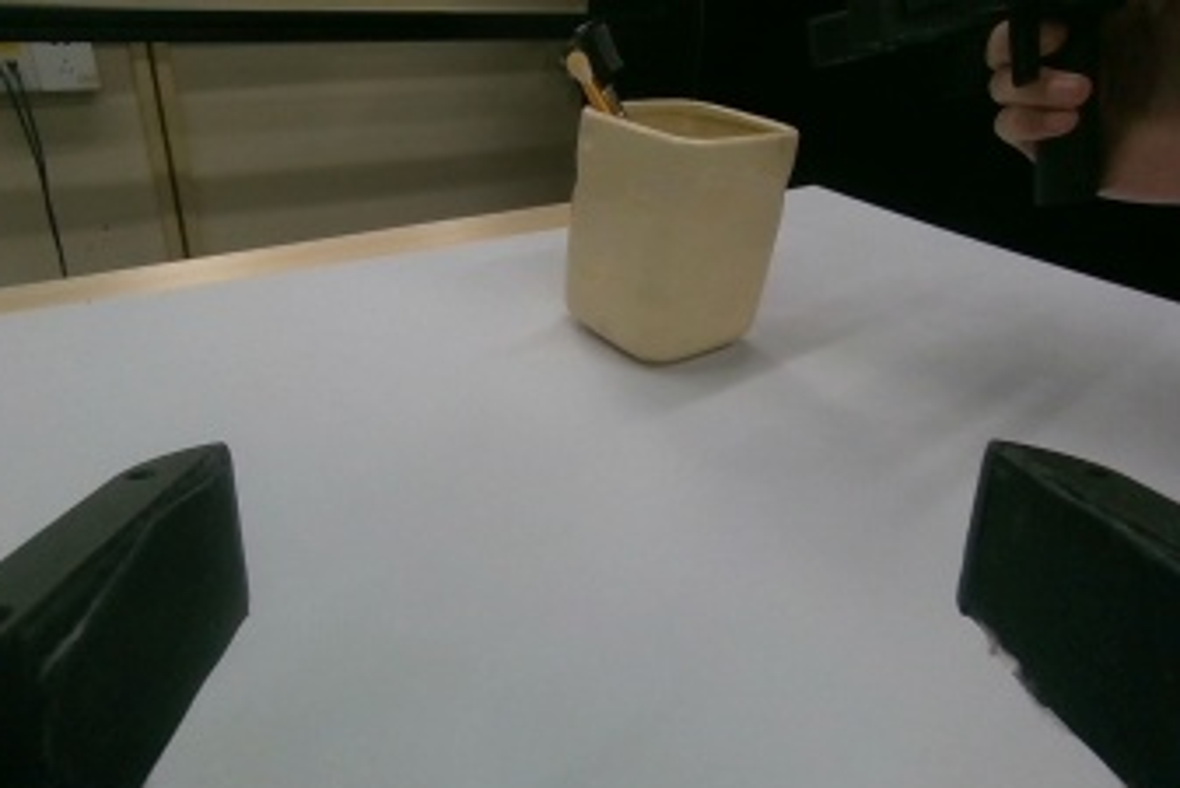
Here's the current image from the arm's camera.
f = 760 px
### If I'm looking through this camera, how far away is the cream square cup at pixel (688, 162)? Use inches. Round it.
13 inches

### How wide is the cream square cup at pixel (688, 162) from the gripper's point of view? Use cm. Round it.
10 centimetres

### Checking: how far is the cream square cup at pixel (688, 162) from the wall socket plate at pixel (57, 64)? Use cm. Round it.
128 centimetres

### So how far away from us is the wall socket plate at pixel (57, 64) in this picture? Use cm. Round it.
119 centimetres

